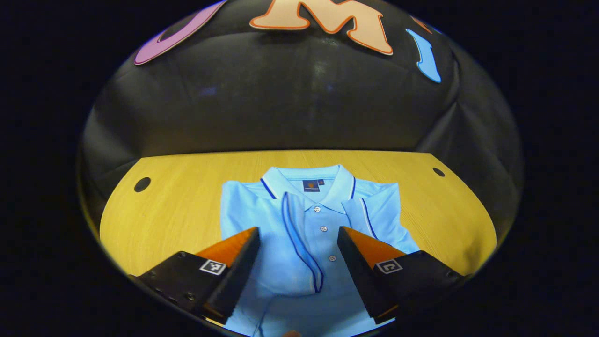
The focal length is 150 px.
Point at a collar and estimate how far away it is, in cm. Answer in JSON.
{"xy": [277, 176], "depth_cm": 24.7}
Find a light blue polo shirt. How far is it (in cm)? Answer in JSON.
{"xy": [292, 279], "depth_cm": 10.9}
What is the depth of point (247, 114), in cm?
26.0
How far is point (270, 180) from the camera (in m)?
0.236
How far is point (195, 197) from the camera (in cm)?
19.5
